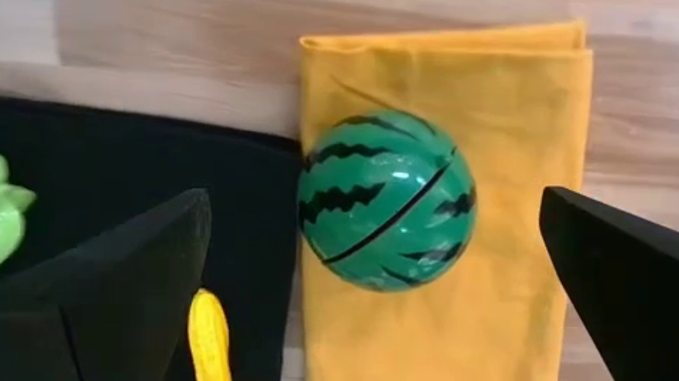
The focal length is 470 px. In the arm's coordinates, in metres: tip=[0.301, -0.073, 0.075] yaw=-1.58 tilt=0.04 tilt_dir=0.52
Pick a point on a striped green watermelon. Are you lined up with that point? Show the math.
Striped green watermelon: at (386, 199)
Going straight down, the gripper lands at: (375, 156)
Gap right in the image ~ 0.003 m
Gap up in the image ~ -0.010 m
Image right, in the arm's axes = (cos(yaw), sin(yaw)) = (cos(-1.58), sin(-1.58)) = (-0.009, -1.000)
Image up, in the arm's axes = (-sin(yaw), cos(yaw)) = (1.000, -0.009)
Move = gap right * image right + gap up * image up = 0.003 * (-0.009, -1.000) + (-0.010) * (1.000, -0.009) = (-0.010, -0.003) m
Goal = tip + move = (0.301, -0.073) + (-0.010, -0.003) = (0.291, -0.076) m
Length of the move = sqrt((-0.010)**2 + (-0.003)**2) = 0.010 m
Lined up (within 0.02 m)? 0.010 < 0.02, so yes
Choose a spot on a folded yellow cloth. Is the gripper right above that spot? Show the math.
Folded yellow cloth: at (501, 113)
Going straight down, the gripper lands at: (375, 156)
Gap right in the image ~ 0.053 m
Gap up in the image ~ -0.002 m
Image right, in the arm's axes = (cos(yaw), sin(yaw)) = (cos(-1.58), sin(-1.58)) = (-0.009, -1.000)
Image up, in the arm's axes = (-sin(yaw), cos(yaw)) = (1.000, -0.009)
Move = gap right * image right + gap up * image up = 0.053 * (-0.009, -1.000) + (-0.002) * (1.000, -0.009) = (-0.002, -0.053) m
Goal = tip + move = (0.301, -0.073) + (-0.002, -0.053) = (0.299, -0.126) m
Length of the move = sqrt((-0.002)**2 + (-0.053)**2) = 0.053 m
Lined up (within 0.02 m)? 0.053 >= 0.02, so no
